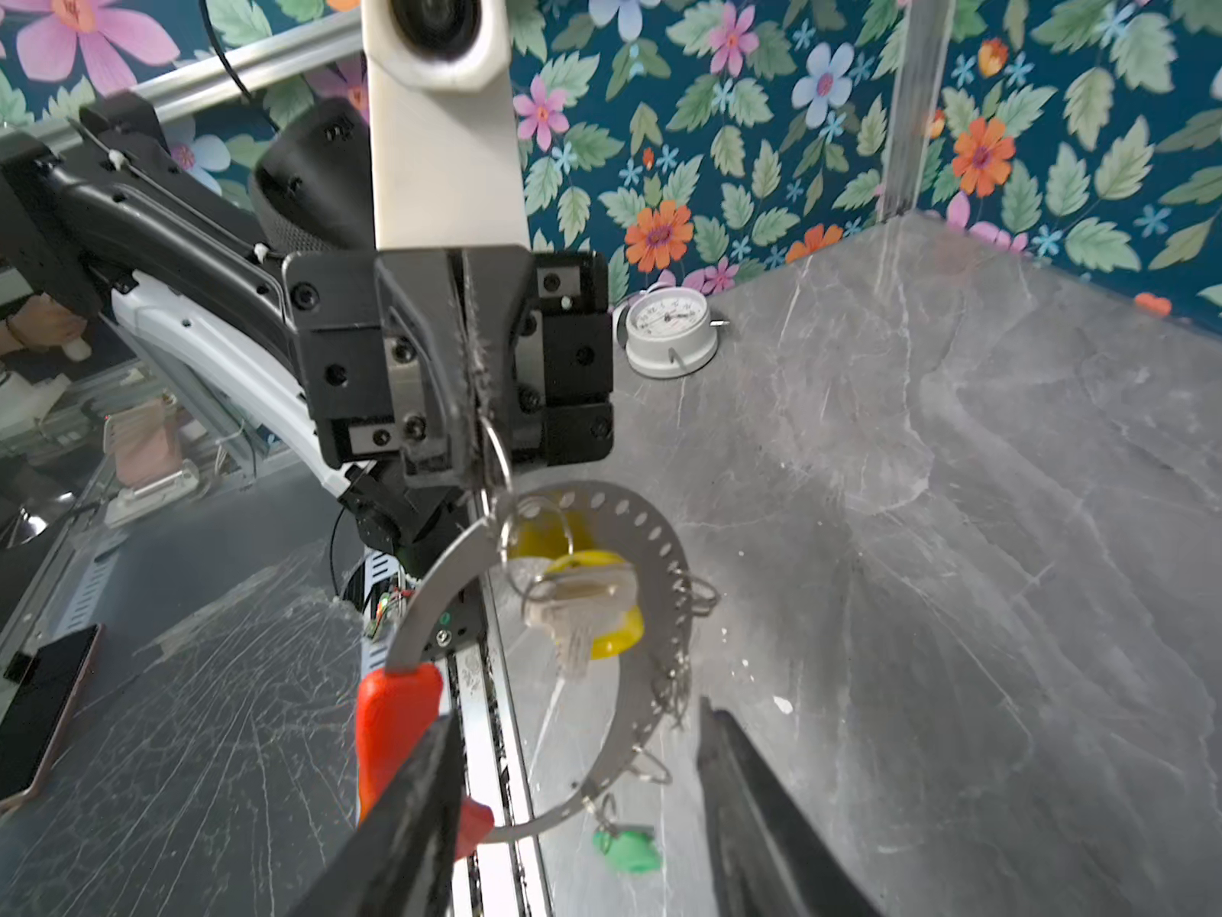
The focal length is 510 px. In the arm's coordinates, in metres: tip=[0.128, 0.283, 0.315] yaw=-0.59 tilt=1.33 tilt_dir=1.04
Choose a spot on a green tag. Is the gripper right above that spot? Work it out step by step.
Green tag: pixel (627, 849)
Spot straight below the gripper: below the picture
Gap right in the picture: about -0.036 m
Gap up in the picture: about 0.045 m
Picture right, in the arm's axes = (cos(yaw), sin(yaw)) = (cos(-0.59), sin(-0.59)) = (0.831, -0.556)
Picture up, in the arm's axes = (-sin(yaw), cos(yaw)) = (0.556, 0.831)
Move = gap right * picture right + gap up * picture up = -0.036 * (0.831, -0.556) + 0.045 * (0.556, 0.831) = (-0.005, 0.057) m
Goal = tip + move = (0.128, 0.283) + (-0.005, 0.057) = (0.123, 0.340) m
Distance to move = sqrt((-0.005)^2 + 0.057^2) = 0.057 m
Lined up (within 0.02 m)? 0.057 >= 0.02, so no
